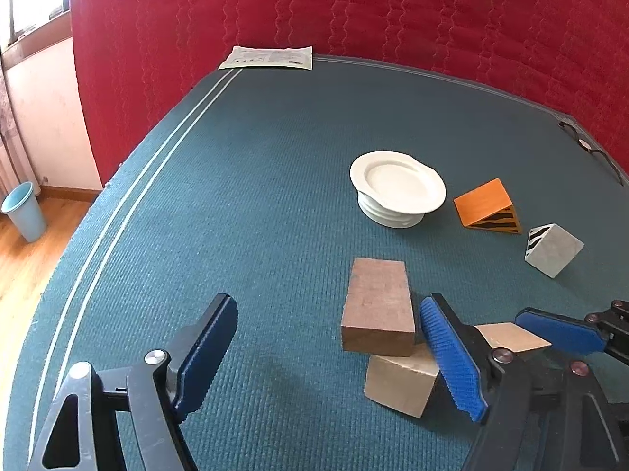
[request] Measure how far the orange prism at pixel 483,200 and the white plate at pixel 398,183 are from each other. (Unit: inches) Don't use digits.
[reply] three inches
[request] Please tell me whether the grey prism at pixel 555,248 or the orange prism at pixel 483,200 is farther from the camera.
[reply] the orange prism
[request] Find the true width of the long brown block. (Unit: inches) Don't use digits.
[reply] one inch
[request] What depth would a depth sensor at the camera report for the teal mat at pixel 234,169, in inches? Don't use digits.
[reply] nine inches
